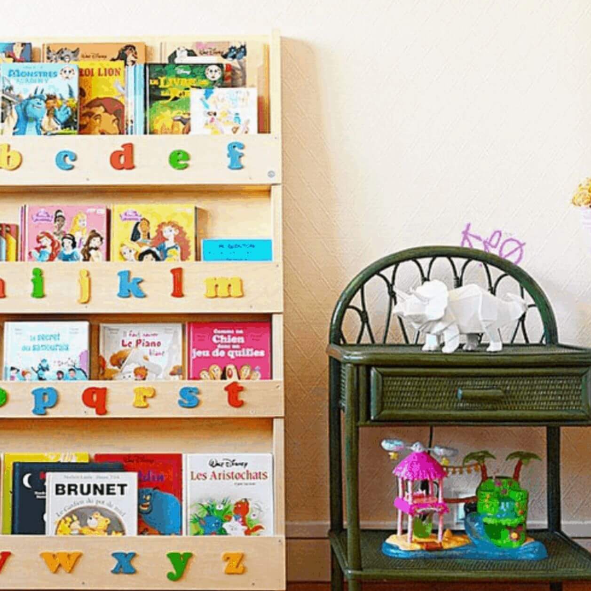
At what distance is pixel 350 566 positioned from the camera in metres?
2.09

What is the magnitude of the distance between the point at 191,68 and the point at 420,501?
1.15 m

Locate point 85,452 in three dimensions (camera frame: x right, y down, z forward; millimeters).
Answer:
(-505, 378, 2426)

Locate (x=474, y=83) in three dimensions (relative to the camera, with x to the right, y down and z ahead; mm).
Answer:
(456, -539, 2587)

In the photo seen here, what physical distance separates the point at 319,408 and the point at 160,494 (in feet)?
1.53

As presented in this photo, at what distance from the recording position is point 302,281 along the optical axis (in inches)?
101

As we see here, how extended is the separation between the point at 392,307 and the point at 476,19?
77 centimetres

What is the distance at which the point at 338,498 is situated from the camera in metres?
2.43

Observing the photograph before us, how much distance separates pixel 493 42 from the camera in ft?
8.49

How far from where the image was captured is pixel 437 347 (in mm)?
2172

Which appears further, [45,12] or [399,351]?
[45,12]

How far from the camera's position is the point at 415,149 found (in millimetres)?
2580

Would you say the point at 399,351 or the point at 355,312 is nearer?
the point at 399,351

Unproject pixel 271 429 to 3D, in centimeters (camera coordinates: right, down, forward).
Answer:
(-6, 33, 250)

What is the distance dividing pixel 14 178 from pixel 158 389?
1.98ft

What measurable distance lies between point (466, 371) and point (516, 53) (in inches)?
37.7

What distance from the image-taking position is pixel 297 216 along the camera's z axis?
2.58 meters

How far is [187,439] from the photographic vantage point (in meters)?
2.48

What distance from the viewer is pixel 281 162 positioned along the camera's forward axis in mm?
2409

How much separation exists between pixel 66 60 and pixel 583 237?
1.37 meters
